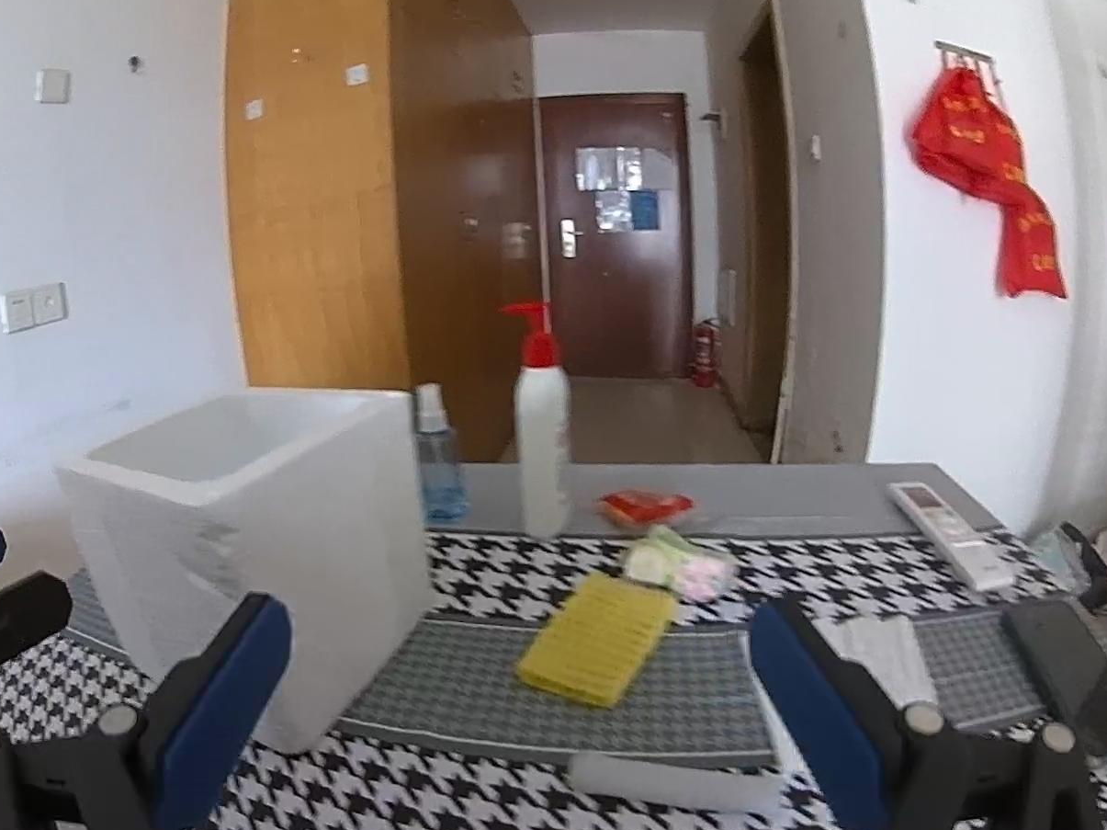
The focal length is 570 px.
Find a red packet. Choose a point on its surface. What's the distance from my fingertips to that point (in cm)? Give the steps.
Where the fingertips would meet: at (522, 595), depth ≈ 12.9 cm
Red packet: at (647, 504), depth ≈ 48.8 cm
Ahead = object depth − fingertip depth = 48.8 − 12.9 = 35.9 cm
Right of the fingertips ≈ 11.3 cm
Down from the fingertips ≈ 2.0 cm
Straight-line distance = √(ahead² + right² + down²) = √(35.9² + 11.3² + 2.0²) = 37.7 cm
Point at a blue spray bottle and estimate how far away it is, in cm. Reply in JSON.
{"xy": [437, 462], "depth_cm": 52.0}
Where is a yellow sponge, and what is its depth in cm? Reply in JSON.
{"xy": [601, 642], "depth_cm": 33.7}
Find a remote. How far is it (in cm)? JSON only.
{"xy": [950, 531], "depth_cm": 38.5}
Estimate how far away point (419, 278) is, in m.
1.630
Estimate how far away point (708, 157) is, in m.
3.348
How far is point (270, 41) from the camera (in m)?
1.286
